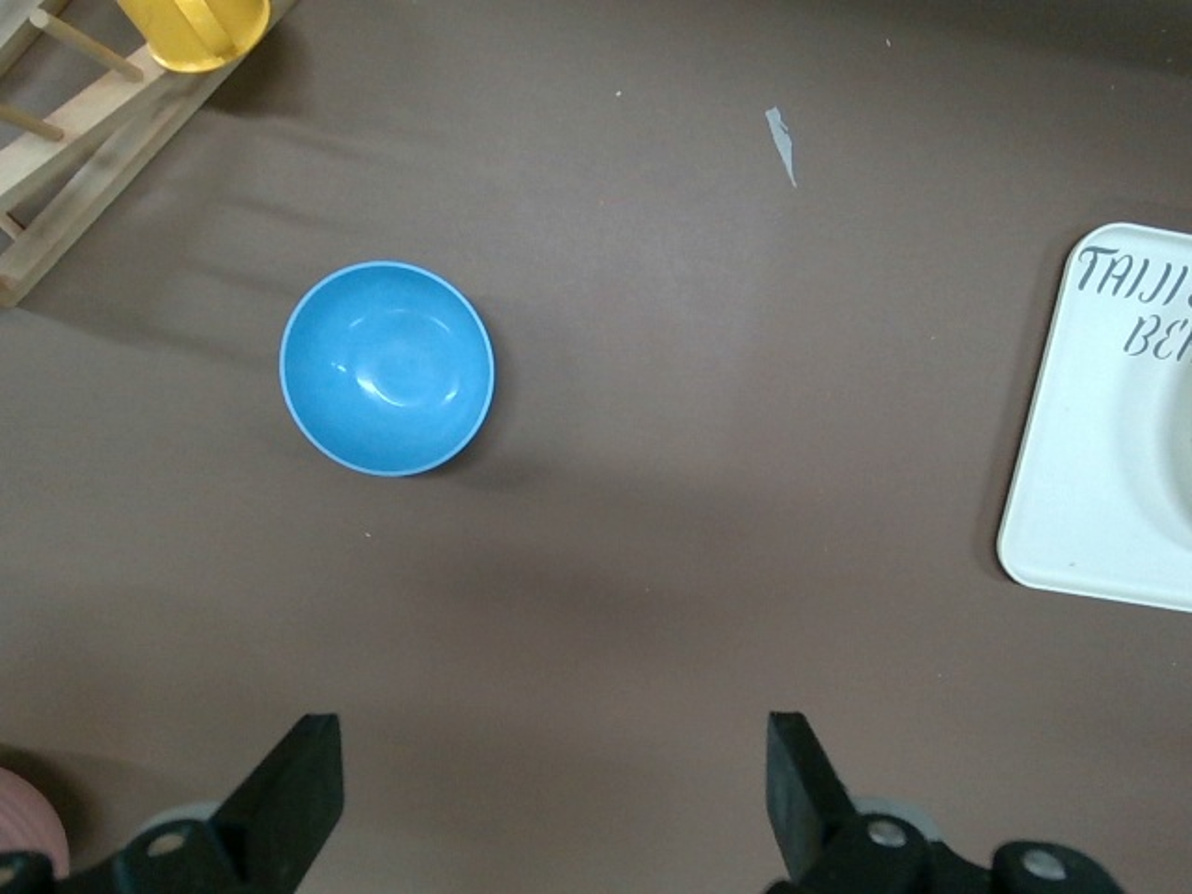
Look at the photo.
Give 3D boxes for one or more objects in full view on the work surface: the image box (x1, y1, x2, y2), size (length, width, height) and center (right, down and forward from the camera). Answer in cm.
blue bowl: [279, 261, 495, 477]; [13.5, 13.1, 4.5]; [-13.6, -5.2, 48.7] cm

